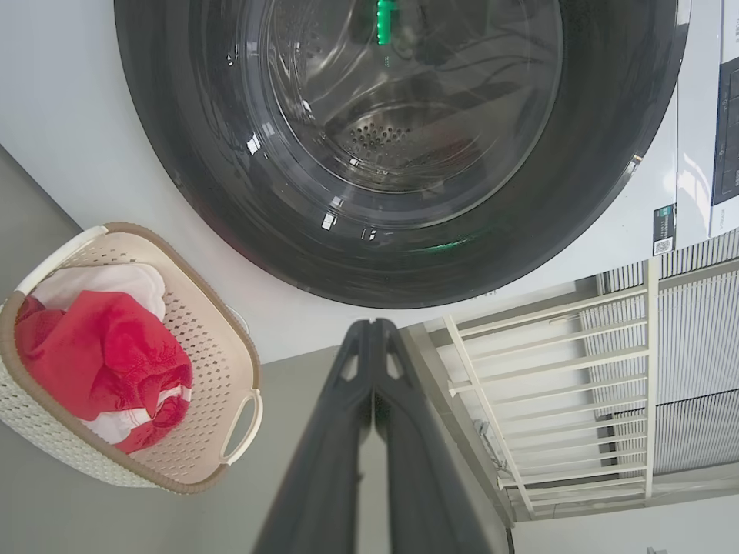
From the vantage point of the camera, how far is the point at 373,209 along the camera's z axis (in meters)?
0.457

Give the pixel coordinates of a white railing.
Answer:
[555, 385]

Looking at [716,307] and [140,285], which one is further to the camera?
[716,307]

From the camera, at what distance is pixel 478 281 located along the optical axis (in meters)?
0.434

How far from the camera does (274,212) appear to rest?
422 millimetres

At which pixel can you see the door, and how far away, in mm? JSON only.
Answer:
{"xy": [618, 155], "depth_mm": 339}

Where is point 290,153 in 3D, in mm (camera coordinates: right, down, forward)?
(-90, -142, 430)

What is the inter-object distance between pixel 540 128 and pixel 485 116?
5.6cm

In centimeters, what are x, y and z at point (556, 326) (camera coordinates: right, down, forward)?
(88.4, 23.6, 177.3)

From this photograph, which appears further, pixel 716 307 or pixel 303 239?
pixel 716 307

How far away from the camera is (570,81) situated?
0.332 metres

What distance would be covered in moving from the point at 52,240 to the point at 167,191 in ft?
0.536

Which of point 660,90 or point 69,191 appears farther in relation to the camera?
point 69,191

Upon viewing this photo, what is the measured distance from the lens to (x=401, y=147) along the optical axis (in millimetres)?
429

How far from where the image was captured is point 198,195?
0.410 meters

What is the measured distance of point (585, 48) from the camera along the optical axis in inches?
12.27

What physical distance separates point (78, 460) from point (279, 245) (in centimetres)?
28.3

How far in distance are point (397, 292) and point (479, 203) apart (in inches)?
5.49

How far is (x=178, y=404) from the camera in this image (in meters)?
0.494
